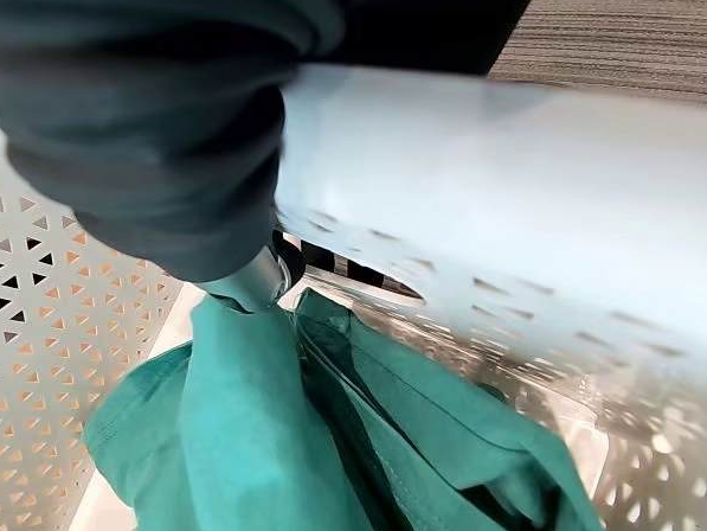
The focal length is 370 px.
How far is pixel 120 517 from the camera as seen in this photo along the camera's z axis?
20.3cm

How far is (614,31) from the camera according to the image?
2.002 feet

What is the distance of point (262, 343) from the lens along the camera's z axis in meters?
0.115

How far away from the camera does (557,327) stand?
72 millimetres

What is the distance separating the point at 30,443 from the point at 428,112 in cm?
23.6

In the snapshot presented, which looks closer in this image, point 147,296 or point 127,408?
point 127,408

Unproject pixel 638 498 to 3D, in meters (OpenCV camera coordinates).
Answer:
(0.105, 0.086, 0.141)

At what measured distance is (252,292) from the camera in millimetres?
97

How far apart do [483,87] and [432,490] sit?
0.393 feet

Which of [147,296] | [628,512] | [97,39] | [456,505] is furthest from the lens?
[147,296]

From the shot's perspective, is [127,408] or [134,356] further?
[134,356]

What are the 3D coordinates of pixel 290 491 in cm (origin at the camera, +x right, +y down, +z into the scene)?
(-1.8, 6.5, 10.4)

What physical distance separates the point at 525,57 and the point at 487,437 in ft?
2.250

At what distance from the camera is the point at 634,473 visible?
5.56 inches

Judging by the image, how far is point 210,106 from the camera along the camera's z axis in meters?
0.048

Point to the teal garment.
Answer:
(275, 460)

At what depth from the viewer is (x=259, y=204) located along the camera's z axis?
0.066 metres

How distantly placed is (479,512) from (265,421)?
72 mm
